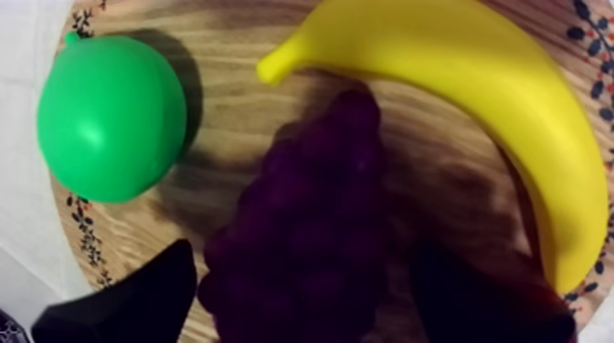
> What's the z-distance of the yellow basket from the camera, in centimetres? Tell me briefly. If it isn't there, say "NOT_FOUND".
NOT_FOUND
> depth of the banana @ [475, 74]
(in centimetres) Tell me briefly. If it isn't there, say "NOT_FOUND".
Its depth is about 8.9 centimetres.
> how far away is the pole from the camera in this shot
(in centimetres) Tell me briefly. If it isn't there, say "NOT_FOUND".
NOT_FOUND
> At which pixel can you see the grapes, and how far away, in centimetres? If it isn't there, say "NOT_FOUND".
[311, 219], 9.9 centimetres
